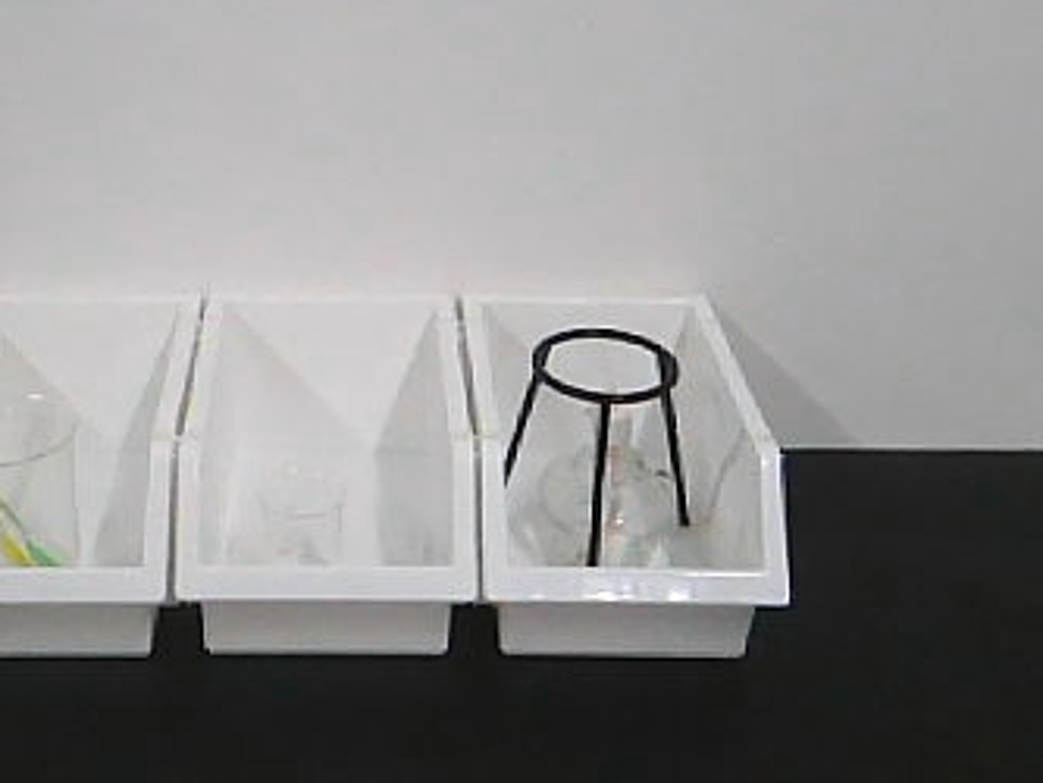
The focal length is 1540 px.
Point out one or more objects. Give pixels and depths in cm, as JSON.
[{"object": "small clear glass beaker", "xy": [305, 505], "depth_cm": 93.3}, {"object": "clear glass flask", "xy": [637, 474], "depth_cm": 88.1}]
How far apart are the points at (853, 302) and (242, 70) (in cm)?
40.8
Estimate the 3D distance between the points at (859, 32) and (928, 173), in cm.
10.4
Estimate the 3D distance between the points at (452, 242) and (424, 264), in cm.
2.3
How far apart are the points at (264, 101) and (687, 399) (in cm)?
31.3
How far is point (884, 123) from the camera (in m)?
0.926
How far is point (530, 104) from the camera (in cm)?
91.5
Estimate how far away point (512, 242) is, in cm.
95.1
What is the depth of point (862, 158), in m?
0.935
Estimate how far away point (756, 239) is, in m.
0.949
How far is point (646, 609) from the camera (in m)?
0.789
